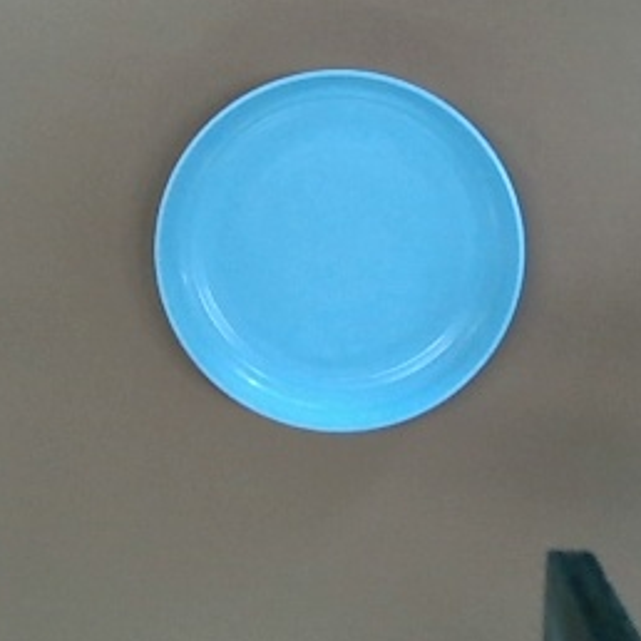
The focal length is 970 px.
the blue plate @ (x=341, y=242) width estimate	20 cm
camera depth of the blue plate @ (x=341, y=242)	54 cm
